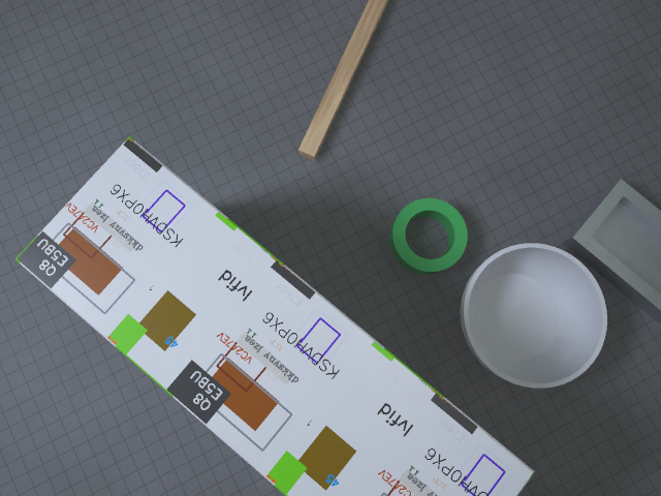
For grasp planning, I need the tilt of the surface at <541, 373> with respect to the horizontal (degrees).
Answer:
70
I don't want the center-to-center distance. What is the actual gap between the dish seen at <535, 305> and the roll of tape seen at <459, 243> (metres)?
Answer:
0.013
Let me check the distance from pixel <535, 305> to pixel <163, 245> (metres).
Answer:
0.250
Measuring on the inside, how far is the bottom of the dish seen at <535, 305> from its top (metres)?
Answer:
0.035
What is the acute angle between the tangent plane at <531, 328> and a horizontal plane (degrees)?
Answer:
0
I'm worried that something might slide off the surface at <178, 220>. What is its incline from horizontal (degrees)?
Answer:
0
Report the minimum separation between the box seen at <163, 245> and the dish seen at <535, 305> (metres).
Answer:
0.036
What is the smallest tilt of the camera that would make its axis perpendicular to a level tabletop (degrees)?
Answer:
9
